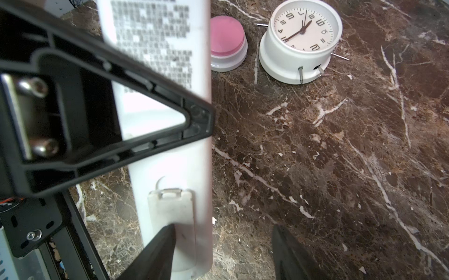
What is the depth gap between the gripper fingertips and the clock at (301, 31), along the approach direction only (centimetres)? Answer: 21.3 cm forward.
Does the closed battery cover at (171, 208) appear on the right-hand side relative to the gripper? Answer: No.
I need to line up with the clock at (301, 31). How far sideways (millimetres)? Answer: It's 119 mm right.
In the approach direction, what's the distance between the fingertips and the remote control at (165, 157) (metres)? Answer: Close to 0.013 m.
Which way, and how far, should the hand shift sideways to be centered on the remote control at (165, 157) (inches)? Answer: It comes to 1.2 in left.
